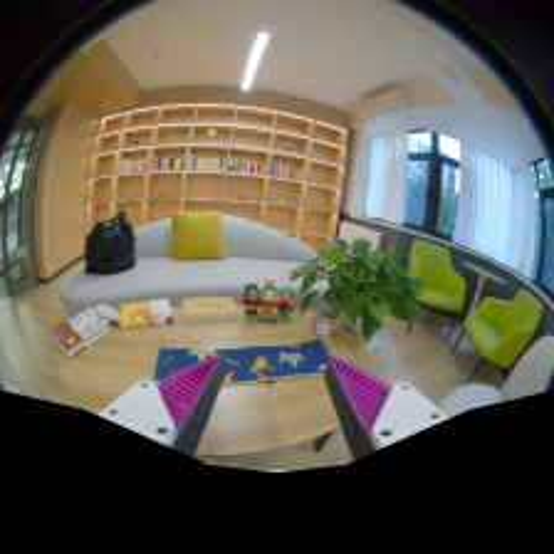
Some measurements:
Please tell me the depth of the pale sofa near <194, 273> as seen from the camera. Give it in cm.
approximately 126.5 cm

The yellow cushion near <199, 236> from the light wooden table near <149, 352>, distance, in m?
approximately 1.132 m

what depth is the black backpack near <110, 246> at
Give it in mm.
approximately 963 mm

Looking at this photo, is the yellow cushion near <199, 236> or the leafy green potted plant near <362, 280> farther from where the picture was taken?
the yellow cushion

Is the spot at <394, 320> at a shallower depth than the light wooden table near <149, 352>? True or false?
false

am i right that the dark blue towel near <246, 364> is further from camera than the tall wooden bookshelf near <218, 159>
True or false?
false

